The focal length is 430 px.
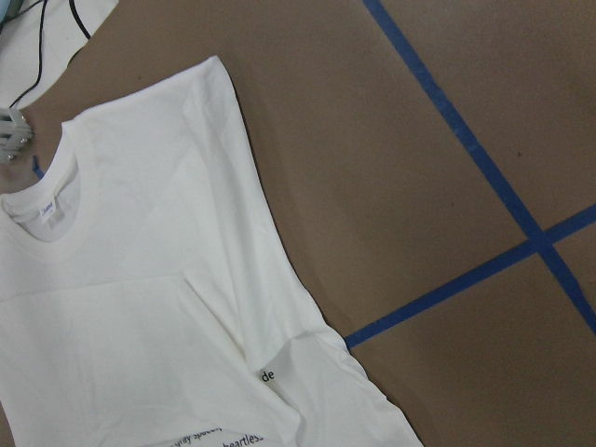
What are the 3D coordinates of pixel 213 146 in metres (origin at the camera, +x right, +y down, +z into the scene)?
(-0.075, -0.066, 0.376)

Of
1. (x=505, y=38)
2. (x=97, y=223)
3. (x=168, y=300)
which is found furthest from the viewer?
(x=97, y=223)

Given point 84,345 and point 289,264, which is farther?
point 84,345

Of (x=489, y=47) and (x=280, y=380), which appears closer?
(x=489, y=47)

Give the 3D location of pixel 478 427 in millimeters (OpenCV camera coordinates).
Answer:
(130, 150, 313)

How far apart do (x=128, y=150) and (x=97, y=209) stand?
0.080m

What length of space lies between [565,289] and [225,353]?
0.283 m

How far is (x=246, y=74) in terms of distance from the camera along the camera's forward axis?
0.379m

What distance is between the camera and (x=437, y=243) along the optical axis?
31.8cm

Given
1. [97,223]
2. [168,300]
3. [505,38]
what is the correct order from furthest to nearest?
[97,223] → [168,300] → [505,38]

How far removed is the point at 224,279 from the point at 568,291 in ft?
0.897

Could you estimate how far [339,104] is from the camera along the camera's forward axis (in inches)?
13.53

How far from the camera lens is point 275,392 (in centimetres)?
38.4

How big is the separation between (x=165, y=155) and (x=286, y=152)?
0.439 ft

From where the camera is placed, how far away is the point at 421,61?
31.4cm

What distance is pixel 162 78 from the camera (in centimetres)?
42.0

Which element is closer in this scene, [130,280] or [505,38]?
[505,38]

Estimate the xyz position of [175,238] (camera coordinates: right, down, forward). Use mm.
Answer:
(-122, 16, 424)

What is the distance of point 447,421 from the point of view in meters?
0.322

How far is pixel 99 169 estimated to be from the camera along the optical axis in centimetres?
46.2

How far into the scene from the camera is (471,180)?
0.305 m

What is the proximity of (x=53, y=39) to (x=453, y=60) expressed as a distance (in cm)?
59.1

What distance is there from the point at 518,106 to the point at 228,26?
24.9cm
